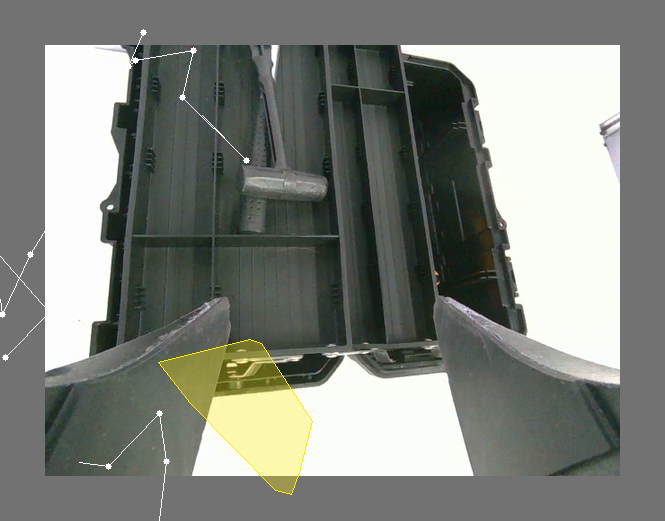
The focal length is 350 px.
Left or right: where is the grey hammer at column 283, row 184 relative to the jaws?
left
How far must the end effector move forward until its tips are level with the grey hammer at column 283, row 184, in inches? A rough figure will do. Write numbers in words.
five inches
